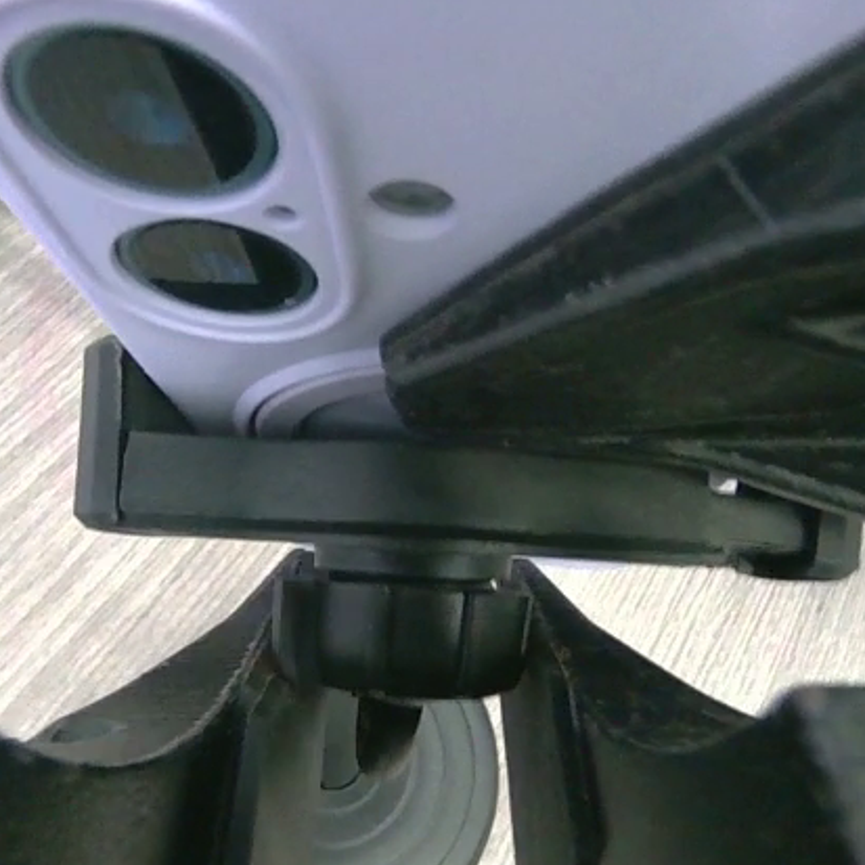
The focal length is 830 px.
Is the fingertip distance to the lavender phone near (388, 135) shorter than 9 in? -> yes
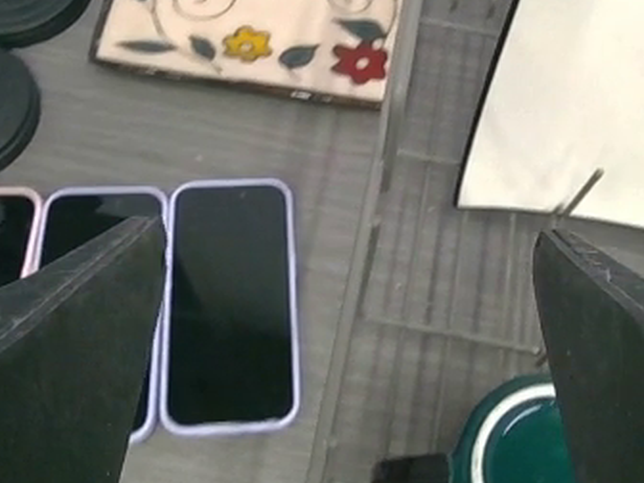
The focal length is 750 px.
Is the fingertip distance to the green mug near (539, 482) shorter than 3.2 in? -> no
